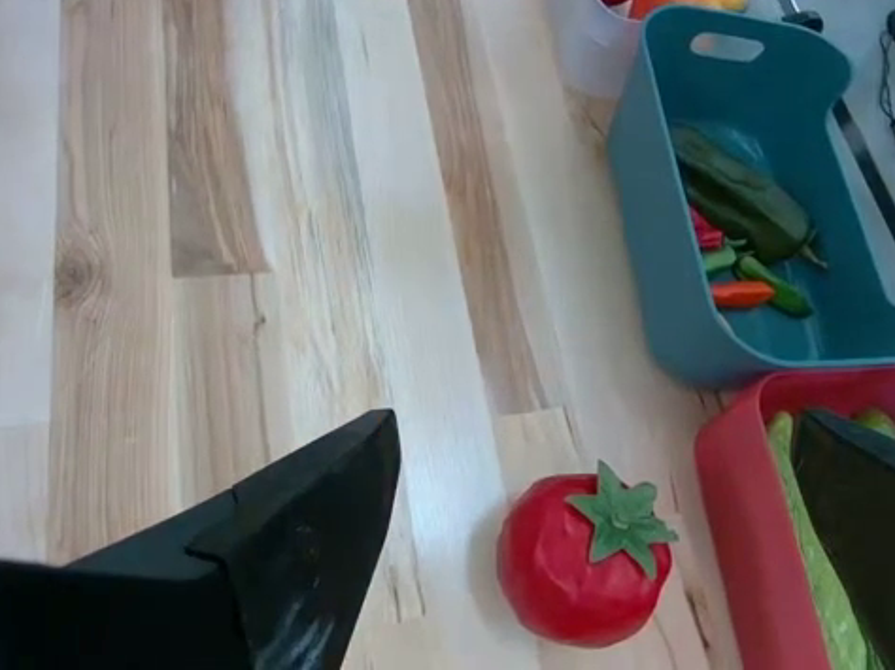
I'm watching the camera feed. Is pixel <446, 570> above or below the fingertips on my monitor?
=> below
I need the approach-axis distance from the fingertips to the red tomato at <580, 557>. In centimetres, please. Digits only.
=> 8.1
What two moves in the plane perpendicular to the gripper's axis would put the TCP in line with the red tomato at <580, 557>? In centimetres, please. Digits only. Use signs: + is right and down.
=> (0.4, 9.6)
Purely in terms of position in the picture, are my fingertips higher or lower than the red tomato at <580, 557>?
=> higher
